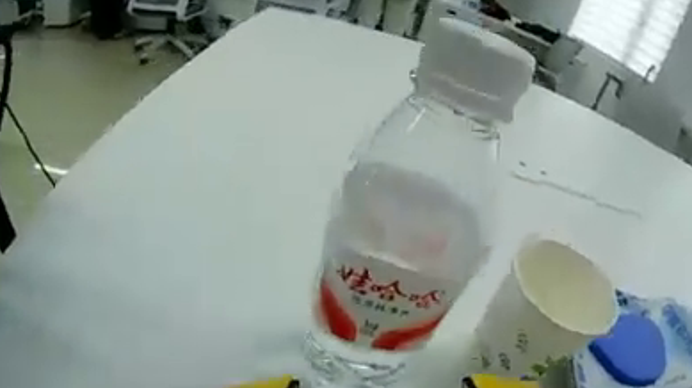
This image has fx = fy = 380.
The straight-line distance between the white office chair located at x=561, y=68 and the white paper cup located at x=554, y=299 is 332 centimeters.
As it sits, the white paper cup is 8 centimeters tall.
